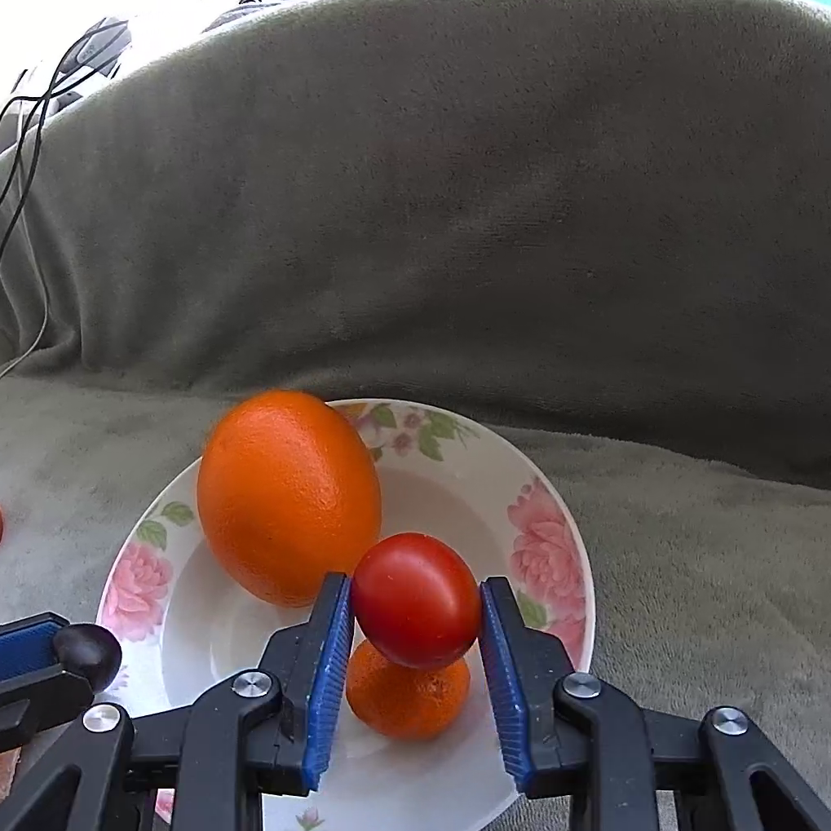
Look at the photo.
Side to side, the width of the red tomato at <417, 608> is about 28 mm.
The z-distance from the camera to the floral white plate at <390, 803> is 121 mm.
